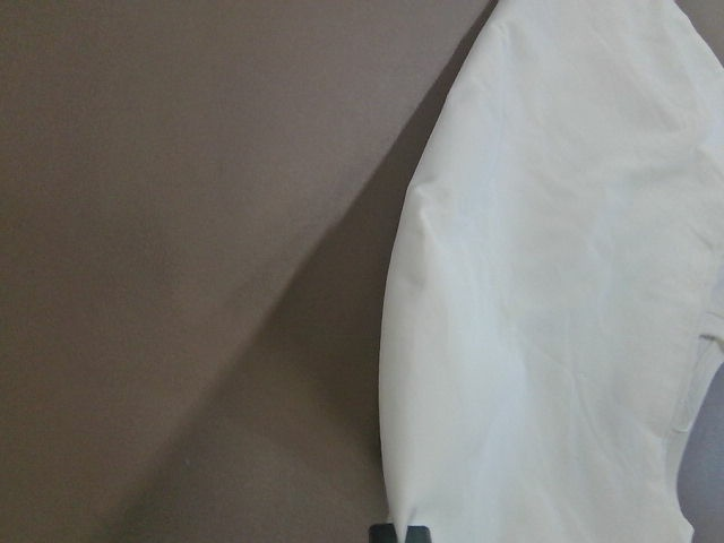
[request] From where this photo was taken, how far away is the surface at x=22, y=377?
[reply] The camera is 17.8 cm from the surface at x=22, y=377.
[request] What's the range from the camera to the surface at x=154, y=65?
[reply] Close to 20.8 cm.
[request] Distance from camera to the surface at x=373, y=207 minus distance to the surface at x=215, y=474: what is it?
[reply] About 4.6 cm.
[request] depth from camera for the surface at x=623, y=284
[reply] Close to 31.6 cm.
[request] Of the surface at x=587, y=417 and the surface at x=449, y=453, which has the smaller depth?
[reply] That's the surface at x=449, y=453.
